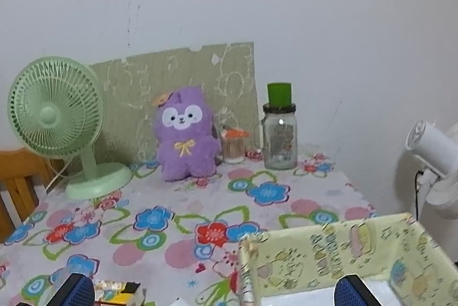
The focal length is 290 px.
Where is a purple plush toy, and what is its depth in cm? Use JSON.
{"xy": [188, 146], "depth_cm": 62.2}
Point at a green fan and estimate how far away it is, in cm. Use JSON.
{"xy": [56, 94], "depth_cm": 46.7}
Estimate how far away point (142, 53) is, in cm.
64.7
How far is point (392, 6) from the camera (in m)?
0.562
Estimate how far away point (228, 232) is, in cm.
45.8
